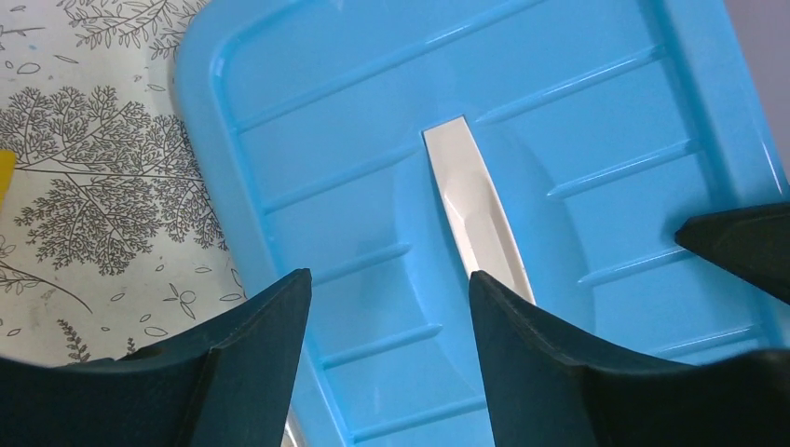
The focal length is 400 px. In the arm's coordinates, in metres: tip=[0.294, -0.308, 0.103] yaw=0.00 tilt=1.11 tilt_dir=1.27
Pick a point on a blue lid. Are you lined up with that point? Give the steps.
Blue lid: pixel (599, 88)
Spot straight below the gripper: (335, 281)
Gap right in the image ≈ 0.081 m
Gap up in the image ≈ 0.081 m
Image right, in the arm's axes = (cos(yaw), sin(yaw)) = (cos(0.00), sin(0.00)) = (1.000, 0.000)
Image up, in the arm's axes = (-sin(yaw), cos(yaw)) = (0.000, 1.000)
Move = gap right × image right + gap up × image up = 0.081 × (1.000, 0.000) + 0.081 × (0.000, 1.000) = (0.081, 0.081) m
Target = tip + move = (0.294, -0.308) + (0.081, 0.081) = (0.375, -0.227) m
Distance to move = √(0.081² + 0.081²) = 0.115 m
Lined up (within 0.02 m)? 0.115 ≥ 0.02, so no
